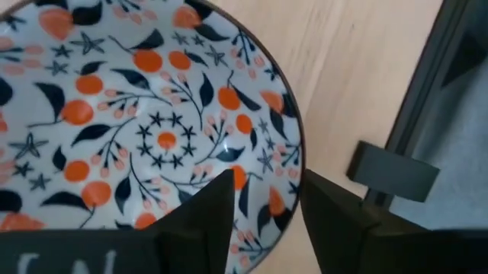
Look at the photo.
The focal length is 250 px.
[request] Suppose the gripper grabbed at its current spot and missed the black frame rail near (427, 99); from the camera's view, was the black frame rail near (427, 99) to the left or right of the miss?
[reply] right
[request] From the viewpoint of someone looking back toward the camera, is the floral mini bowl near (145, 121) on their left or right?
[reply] right
